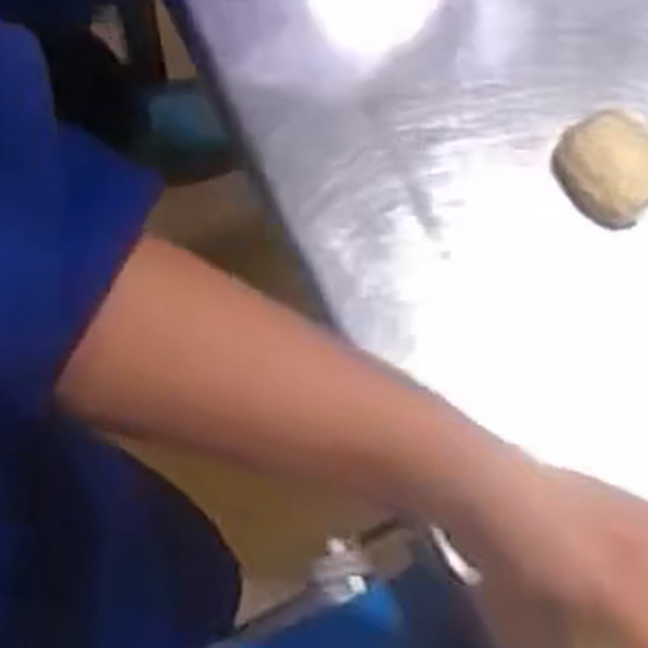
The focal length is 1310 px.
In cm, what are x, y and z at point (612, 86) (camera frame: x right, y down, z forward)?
(15.6, -12.8, 69.8)

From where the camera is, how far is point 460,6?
71.1cm

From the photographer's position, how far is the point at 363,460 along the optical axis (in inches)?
18.71

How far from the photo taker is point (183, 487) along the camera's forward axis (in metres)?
1.270

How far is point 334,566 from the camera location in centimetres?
72.5

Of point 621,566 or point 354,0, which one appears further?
point 354,0

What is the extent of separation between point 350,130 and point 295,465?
257mm

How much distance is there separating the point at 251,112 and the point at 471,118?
11.7 cm

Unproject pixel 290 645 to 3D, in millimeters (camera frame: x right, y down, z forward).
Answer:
(-17, 167, 710)

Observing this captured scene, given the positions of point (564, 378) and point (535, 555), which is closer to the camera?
point (535, 555)

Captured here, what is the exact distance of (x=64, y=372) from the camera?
47.2 centimetres

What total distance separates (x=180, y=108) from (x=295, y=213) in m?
0.079

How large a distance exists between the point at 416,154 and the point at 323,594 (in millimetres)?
239

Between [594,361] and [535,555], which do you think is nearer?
[535,555]

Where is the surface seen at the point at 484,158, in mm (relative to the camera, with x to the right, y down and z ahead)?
(85, -87, 687)

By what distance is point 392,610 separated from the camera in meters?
0.719

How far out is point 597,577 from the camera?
45.3 centimetres

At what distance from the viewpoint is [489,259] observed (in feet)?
2.220

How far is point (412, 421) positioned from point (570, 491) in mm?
60

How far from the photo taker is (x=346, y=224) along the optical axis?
675 millimetres

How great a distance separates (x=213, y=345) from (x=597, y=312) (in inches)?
10.96
